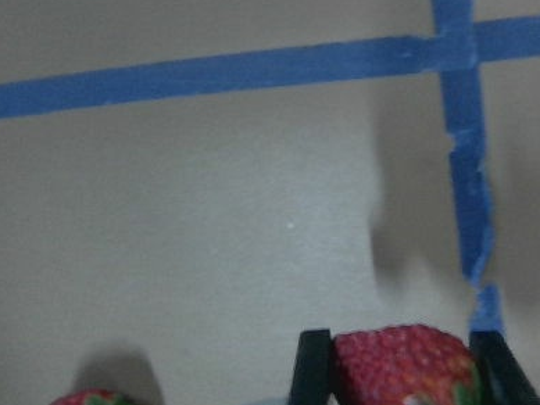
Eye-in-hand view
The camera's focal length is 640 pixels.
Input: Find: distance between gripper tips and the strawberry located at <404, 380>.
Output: 3.9 centimeters
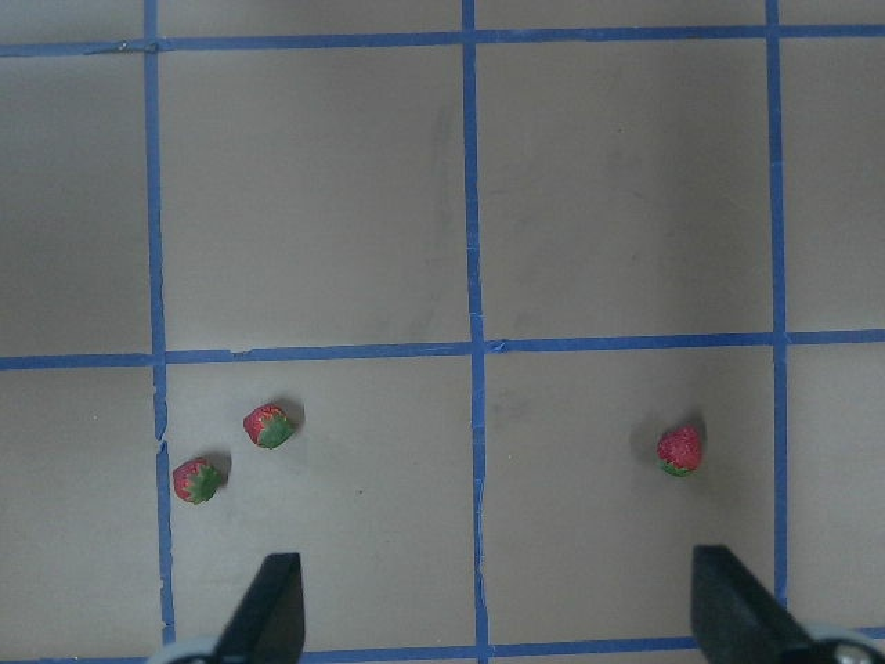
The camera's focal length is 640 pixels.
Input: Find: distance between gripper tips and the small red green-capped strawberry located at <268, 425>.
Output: 33.5 centimeters
